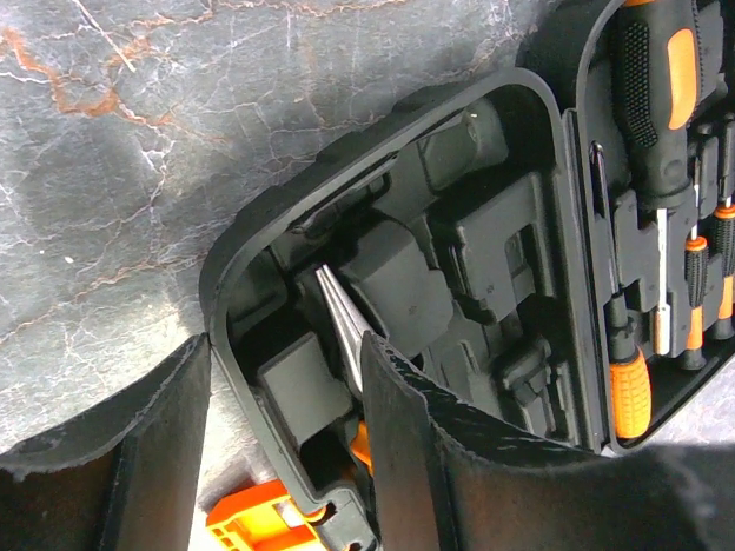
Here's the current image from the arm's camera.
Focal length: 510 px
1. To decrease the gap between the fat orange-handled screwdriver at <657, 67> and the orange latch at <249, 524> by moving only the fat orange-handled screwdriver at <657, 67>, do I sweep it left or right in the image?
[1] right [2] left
[2]
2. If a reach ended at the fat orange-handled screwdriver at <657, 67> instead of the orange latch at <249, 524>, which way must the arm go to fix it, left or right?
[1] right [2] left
[2]
